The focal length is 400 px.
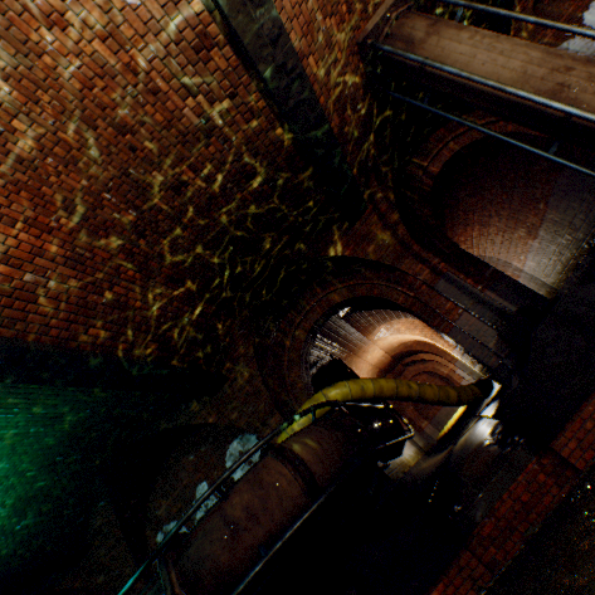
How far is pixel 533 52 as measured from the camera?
5.46 meters

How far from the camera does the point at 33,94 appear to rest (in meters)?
3.62

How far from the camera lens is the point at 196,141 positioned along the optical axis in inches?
205

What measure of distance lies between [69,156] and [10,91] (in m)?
0.85

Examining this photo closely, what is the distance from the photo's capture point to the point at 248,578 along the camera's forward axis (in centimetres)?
507

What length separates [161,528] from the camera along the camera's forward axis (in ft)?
33.5

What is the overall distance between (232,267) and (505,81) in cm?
523

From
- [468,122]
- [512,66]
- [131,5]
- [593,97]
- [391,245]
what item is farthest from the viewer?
[391,245]

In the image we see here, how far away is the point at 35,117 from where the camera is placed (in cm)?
376

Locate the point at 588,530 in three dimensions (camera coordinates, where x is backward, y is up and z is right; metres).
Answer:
(-5.86, -3.05, 3.83)

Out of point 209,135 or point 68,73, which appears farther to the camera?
point 209,135

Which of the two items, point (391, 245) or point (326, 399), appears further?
point (391, 245)

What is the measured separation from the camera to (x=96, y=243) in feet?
16.8

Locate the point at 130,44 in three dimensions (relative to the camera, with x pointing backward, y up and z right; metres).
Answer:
(-3.85, 2.61, -1.72)

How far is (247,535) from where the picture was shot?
17.6 ft

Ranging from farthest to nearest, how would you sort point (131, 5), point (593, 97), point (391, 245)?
point (391, 245) → point (593, 97) → point (131, 5)

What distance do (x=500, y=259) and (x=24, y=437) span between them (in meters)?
19.3

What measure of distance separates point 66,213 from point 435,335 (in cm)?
1688

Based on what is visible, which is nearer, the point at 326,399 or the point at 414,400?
the point at 326,399

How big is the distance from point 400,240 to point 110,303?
6.43 metres

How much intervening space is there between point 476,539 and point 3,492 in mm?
7610

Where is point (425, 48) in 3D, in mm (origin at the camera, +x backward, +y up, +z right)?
(-6104, 3890, 1984)

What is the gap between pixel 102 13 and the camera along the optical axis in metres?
3.51
